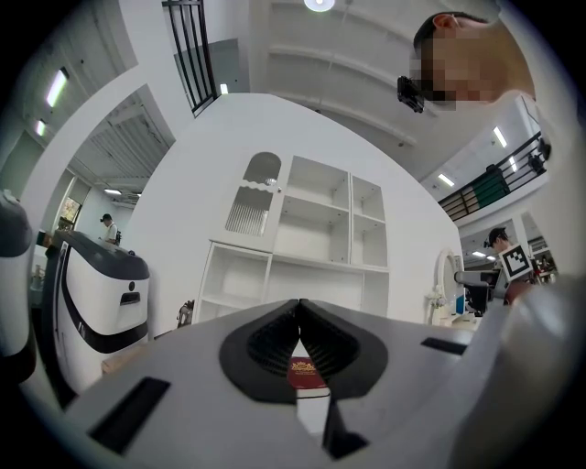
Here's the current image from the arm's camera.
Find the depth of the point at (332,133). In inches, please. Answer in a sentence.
It's about 55.7 inches away.

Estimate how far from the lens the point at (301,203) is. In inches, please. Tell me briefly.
Roughly 30.8 inches from the viewpoint.

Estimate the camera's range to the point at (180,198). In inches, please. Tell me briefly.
Close to 35.8 inches.

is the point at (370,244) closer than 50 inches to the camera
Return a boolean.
True

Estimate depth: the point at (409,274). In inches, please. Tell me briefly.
Somewhere near 39.4 inches.

